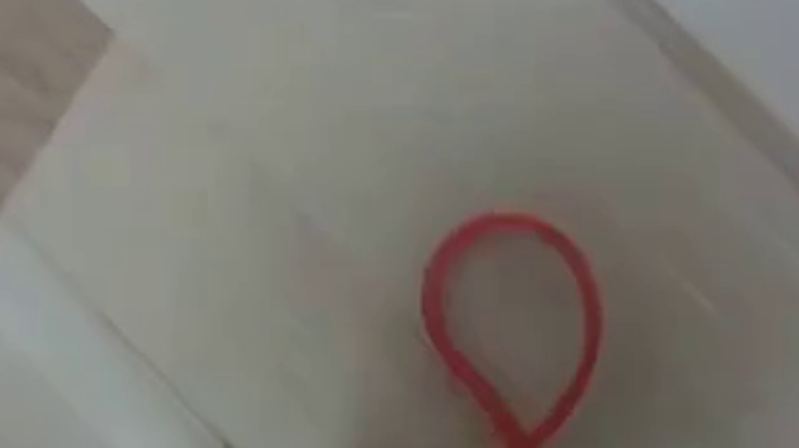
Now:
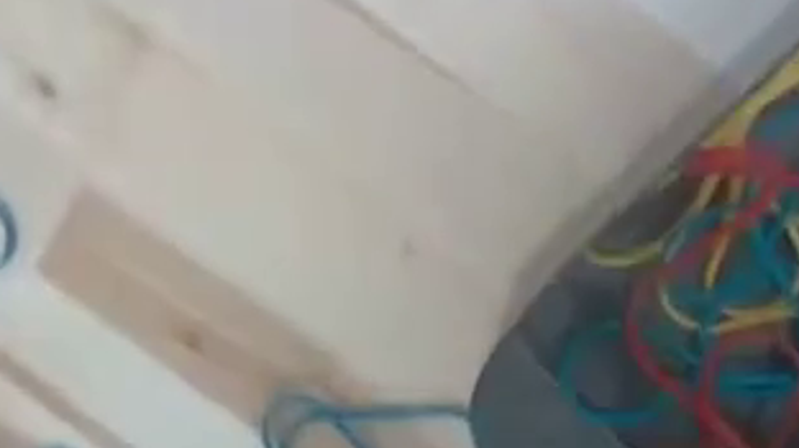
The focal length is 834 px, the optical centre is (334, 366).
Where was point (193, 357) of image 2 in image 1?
out of view
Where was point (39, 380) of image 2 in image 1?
out of view
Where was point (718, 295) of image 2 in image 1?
out of view
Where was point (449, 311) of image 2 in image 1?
out of view
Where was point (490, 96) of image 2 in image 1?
out of view
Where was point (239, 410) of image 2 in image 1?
out of view
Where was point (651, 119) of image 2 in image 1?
out of view
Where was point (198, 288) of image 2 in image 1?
out of view
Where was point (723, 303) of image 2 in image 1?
out of view
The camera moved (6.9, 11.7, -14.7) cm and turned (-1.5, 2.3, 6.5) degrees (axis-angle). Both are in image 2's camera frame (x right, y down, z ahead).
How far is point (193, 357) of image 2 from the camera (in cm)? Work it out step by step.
Match in image 1: out of view, so can't triangulate
Depth ≈ 29.0 cm
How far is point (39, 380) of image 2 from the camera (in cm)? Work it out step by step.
Match in image 1: out of view, so can't triangulate
Depth ≈ 30.4 cm
